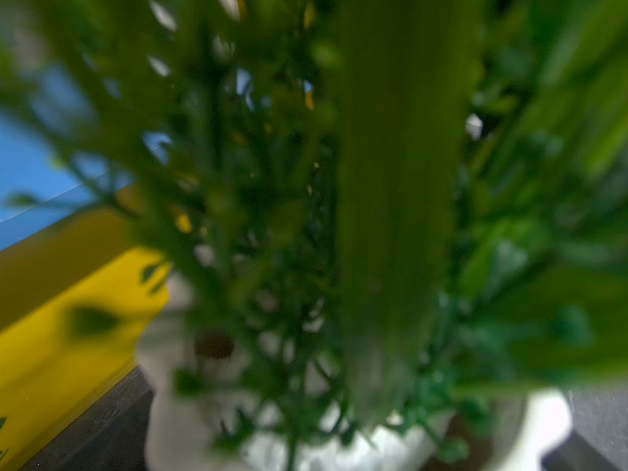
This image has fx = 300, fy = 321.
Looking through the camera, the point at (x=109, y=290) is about 27 centimeters away.
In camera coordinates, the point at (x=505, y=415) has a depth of 7 centimeters.
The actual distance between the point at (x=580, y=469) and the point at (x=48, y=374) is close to 30 centimeters.
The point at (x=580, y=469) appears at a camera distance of 6 centimeters.
